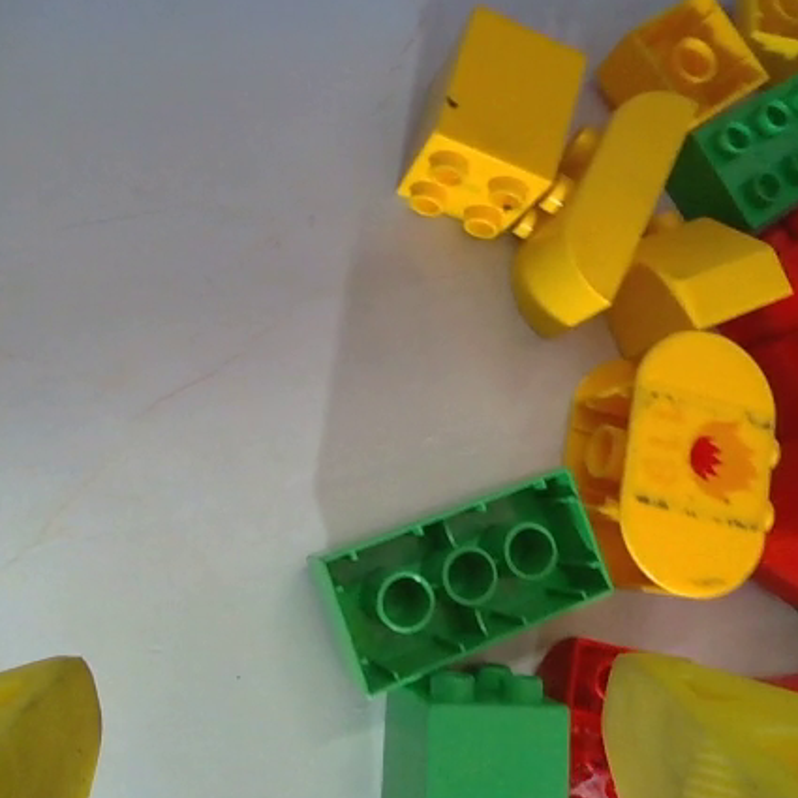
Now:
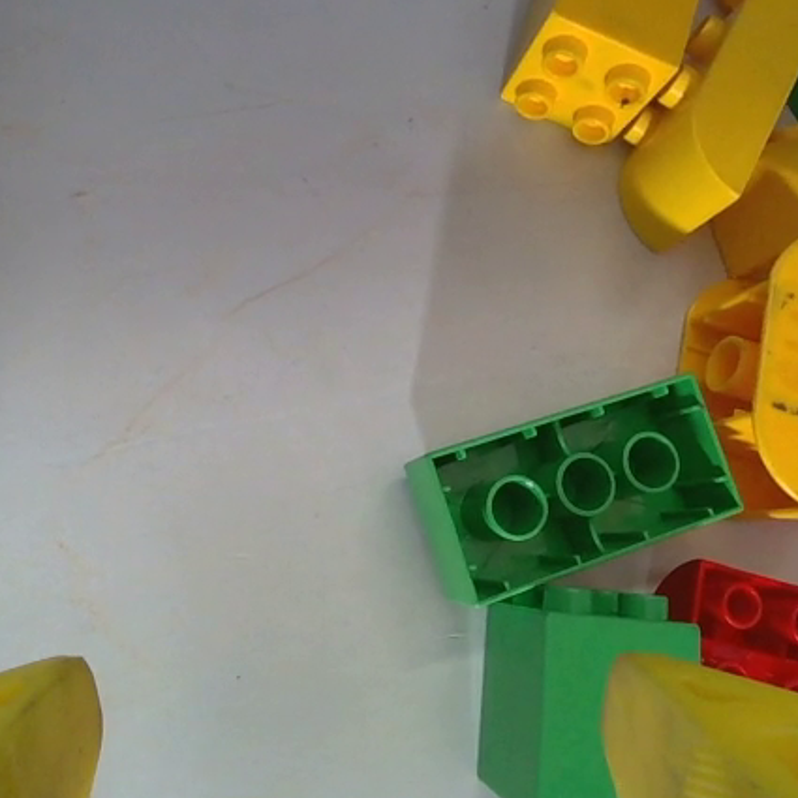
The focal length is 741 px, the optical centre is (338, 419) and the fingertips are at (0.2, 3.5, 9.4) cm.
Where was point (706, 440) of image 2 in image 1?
[582, 527]
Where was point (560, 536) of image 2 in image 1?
[450, 619]
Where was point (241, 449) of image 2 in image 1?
[152, 547]
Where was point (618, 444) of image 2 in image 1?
[501, 535]
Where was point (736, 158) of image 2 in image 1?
[606, 267]
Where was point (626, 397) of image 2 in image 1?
[506, 493]
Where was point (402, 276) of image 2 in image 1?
[304, 372]
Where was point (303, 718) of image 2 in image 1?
out of view
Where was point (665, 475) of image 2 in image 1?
[543, 562]
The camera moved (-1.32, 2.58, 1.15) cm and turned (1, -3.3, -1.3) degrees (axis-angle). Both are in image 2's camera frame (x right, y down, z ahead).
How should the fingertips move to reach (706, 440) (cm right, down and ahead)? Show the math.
Match in image 1: (582, 527)
Lens distortion: small
With the camera's turn undone = (582, 527) rotated by (-1, 3.3, 1.3) degrees = (628, 549)
Shift in y = 549 - 440 = 109 px
Pixels from centre = 549 - 419 = 130 px
Depth = (focal length × move down - pixels from centre × move ahead) / shift = (741 × 2.58 - 130 × 1.15) / 109 = (1911.78 - 149.5) / 109 = 1762.28 / 109 = 16.2 cm
Right of the camera = (x - centre x) × depth / focal length = (706 - 338) × 16.2 / 741 = 8.0 cm
Down from the camera = (y - centre y) × depth / focal length = (440 - 419) × 16.2 / 741 = 0.5 cm
From the fingertips = (right, down, depth) - fingertips = (8.0, 0.5, 16.2) - (0.2, 3.5, 9.4) = (7.8, -3.0, 6.8) cm
Is that point where the fingertips would close? no
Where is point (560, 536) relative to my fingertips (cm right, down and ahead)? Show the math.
Match in image 1: (450, 619)
Lens distortion: small
With the camera's turn undone = (450, 619) rotated by (-1, 3.3, 1.3) degrees = (490, 638)
Shift in y = 638 - 536 = 102 px
Pixels from centre = 638 - 419 = 219 px
Depth = (focal length × move down - pixels from centre × move ahead) / shift = (741 × 2.58 - 219 × 1.15) / 102 = (1911.78 - 251.85) / 102 = 1659.93 / 102 = 16.3 cm
Right of the camera = (x - centre x) × depth / focal length = (560 - 338) × 16.3 / 741 = 4.9 cm
Down from the camera = (y - centre y) × depth / focal length = (536 - 419) × 16.3 / 741 = 2.6 cm
From the fingertips = (right, down, depth) - fingertips = (4.9, 2.6, 16.3) - (0.2, 3.5, 9.4) = (4.7, -0.9, 6.9) cm
Is that point where the fingertips would close? no
